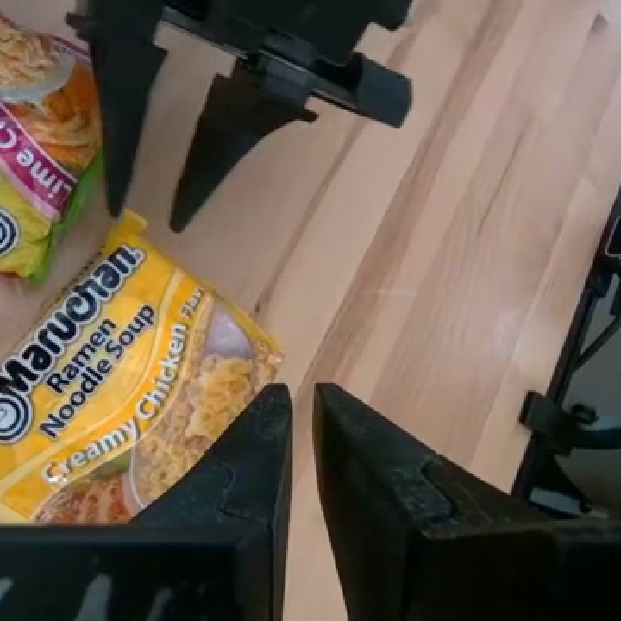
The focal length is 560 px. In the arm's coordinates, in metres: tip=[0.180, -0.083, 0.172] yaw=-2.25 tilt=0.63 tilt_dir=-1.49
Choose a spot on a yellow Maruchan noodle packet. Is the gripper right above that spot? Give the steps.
Yellow Maruchan noodle packet: at (78, 432)
Going straight down, the gripper lands at: (118, 381)
Gap right in the picture ≈ -0.016 m
Gap up in the picture ≈ -0.020 m
Picture right, in the arm's axes = (cos(yaw), sin(yaw)) = (cos(-2.25), sin(-2.25)) = (-0.628, -0.778)
Picture up, in the arm's axes = (-sin(yaw), cos(yaw)) = (0.778, -0.628)
Move = gap right × picture right + gap up × picture up = -0.016 × (-0.628, -0.778) + (-0.020) × (0.778, -0.628) = (-0.006, 0.025) m
New position = tip + move = (0.180, -0.083) + (-0.006, 0.025) = (0.174, -0.058) m
Length of the move = √((-0.006)² + 0.025²) = 0.026 m
Lined up (within 0.02 m)? 0.026 ≥ 0.02, so no
